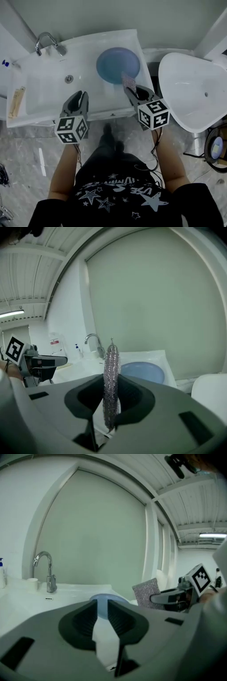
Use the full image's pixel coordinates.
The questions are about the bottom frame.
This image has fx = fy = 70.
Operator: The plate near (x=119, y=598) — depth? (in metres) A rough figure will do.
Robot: 0.46 metres.
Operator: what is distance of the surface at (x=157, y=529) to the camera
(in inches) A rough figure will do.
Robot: 46 inches.
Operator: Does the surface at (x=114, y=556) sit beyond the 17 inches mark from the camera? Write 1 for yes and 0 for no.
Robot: 1
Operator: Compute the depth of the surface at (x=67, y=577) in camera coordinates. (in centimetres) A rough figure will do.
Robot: 53 centimetres.
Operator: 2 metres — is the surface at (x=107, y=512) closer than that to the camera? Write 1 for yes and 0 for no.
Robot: 1
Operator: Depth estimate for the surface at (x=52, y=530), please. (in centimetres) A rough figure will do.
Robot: 41 centimetres.
